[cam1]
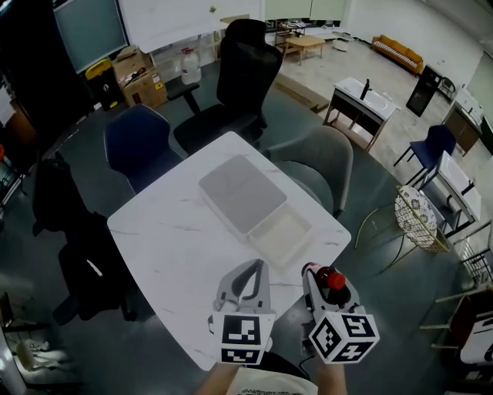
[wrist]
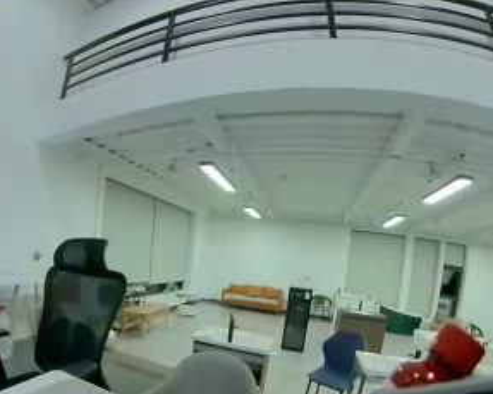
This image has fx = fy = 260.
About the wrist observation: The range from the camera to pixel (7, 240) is 2.06 m.
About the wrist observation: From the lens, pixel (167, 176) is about 4.80 m away.
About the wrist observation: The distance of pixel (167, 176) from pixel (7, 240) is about 3.01 m.
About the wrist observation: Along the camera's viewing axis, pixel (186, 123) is 2.91 m out.
